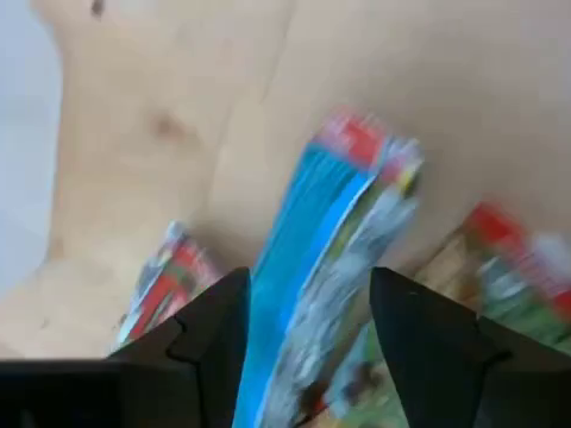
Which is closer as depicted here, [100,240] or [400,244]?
[400,244]

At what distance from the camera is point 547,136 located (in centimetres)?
10.6

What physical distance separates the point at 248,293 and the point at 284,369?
4.8 centimetres

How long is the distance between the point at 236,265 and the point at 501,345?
0.341 ft

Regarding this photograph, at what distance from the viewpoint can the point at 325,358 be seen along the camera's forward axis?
0.428 feet

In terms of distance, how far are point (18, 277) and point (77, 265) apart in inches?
1.90

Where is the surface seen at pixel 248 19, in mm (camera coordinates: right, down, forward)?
(-12, -61, 121)

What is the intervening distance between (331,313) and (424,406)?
4.8 cm

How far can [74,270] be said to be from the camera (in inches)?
7.30

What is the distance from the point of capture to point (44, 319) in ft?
0.68

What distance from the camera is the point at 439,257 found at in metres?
0.12

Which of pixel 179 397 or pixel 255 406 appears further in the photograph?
pixel 255 406

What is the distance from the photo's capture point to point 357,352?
5.21 inches

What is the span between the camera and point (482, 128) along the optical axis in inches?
4.34

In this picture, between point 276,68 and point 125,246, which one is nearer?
point 276,68

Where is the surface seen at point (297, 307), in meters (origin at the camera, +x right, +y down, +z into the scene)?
(0.004, 0.029, 0.121)

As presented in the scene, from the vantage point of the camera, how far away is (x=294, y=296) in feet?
0.40

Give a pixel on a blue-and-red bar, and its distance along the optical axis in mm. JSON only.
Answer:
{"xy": [333, 250], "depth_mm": 117}
